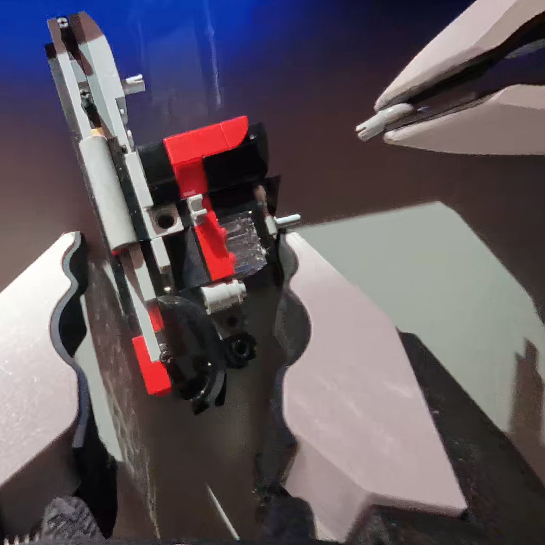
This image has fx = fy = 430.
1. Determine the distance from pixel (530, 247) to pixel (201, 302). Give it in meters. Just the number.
0.159
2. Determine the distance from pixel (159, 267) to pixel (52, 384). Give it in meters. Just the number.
0.046
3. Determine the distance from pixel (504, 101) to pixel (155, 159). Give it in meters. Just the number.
0.085
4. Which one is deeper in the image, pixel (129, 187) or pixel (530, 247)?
pixel (530, 247)
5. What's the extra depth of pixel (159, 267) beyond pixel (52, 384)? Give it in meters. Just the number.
0.040
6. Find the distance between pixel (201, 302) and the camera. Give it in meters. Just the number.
0.118
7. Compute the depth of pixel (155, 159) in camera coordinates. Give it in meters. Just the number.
0.114
